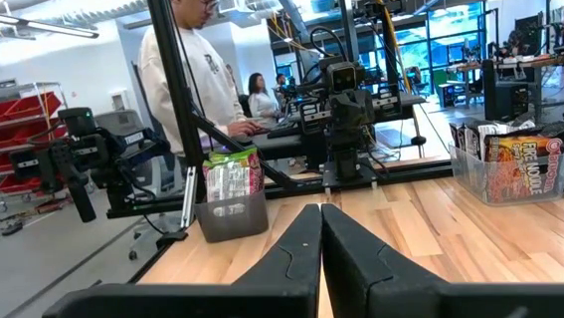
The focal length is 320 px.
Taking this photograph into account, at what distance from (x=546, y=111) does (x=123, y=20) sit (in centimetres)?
611.4

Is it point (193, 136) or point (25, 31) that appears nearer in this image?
point (193, 136)

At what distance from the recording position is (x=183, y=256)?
1.900 ft

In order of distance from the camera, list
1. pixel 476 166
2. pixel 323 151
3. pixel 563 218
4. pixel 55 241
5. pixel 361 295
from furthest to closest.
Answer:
pixel 55 241
pixel 323 151
pixel 476 166
pixel 563 218
pixel 361 295

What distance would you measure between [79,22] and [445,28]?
5154mm

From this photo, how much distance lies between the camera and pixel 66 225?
12.297 ft

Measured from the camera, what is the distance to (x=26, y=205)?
4.87 metres

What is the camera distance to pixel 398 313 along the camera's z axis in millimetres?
45

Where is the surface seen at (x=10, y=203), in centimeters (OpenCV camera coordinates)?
(-423.3, 69.9, 510.6)

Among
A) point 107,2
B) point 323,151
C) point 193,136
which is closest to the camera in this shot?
point 193,136

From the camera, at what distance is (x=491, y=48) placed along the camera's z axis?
14.943ft

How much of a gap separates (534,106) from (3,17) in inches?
273.65

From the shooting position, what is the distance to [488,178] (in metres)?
0.53

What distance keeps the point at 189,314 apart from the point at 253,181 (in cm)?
59.3

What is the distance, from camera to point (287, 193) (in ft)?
2.58

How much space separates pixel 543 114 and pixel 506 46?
3.538 ft

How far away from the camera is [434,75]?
4825 millimetres

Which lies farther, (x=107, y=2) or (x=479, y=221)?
(x=107, y=2)

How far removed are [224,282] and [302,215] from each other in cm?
42.7

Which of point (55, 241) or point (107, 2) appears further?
point (107, 2)

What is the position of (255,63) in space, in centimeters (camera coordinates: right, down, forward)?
(-42.6, -152.3, 518.4)

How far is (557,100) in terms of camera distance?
4.41 metres

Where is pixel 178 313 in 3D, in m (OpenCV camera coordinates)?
(-0.011, 0.017, 0.035)
